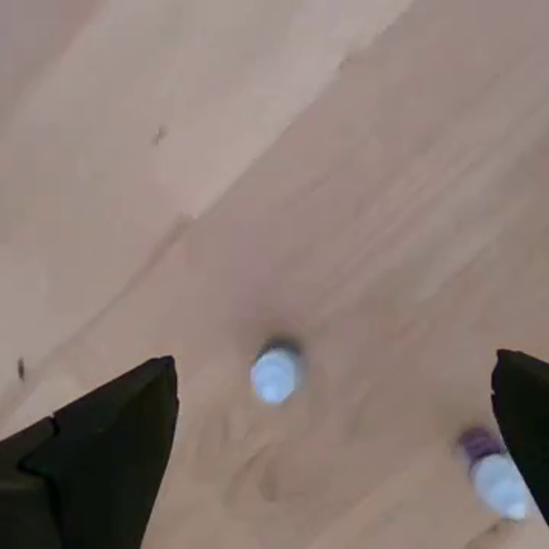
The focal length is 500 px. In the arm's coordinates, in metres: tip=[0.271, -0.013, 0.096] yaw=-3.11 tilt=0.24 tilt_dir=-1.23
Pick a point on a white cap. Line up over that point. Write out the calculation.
White cap: at (275, 372)
Spot straight below the gripper: (327, 292)
Gap right in the picture: about -0.020 m
Gap up in the picture: about -0.026 m
Picture right, in the arm's axes = (cos(yaw), sin(yaw)) = (cos(-3.11), sin(-3.11)) = (-1.000, -0.032)
Picture up, in the arm's axes = (-sin(yaw), cos(yaw)) = (0.032, -1.000)
Move = gap right * picture right + gap up * picture up = -0.020 * (-1.000, -0.032) + (-0.026) * (0.032, -1.000) = (0.019, 0.027) m
Goal = tip + move = (0.271, -0.013) + (0.019, 0.027) = (0.290, 0.014) m
Length of the move = sqrt(0.019^2 + 0.027^2) = 0.033 m
Lined up already (within 0.02 m)? 0.033 >= 0.02, so no
